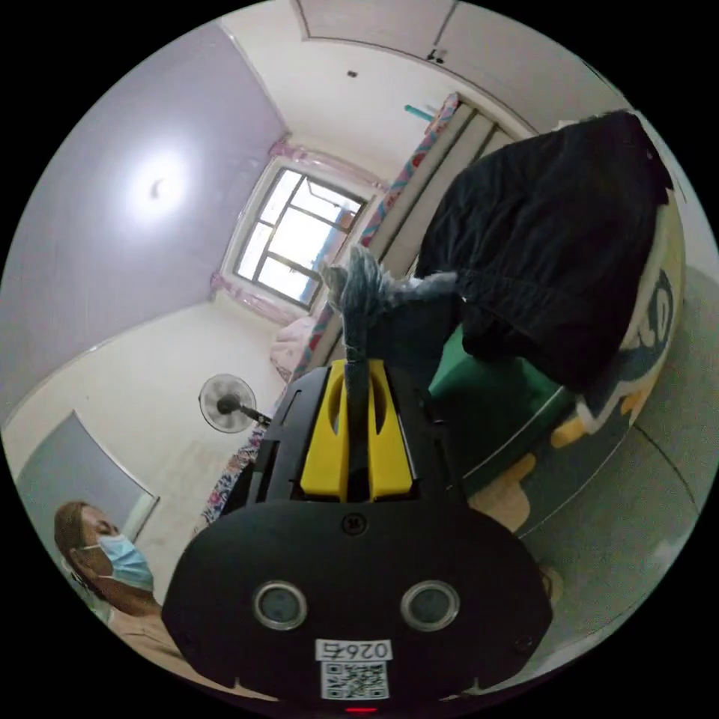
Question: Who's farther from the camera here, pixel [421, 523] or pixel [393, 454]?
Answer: Pixel [393, 454]

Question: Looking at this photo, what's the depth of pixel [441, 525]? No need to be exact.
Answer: 4 cm

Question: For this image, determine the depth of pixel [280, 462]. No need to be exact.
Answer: 7 cm

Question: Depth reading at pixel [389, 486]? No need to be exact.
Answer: 6 cm

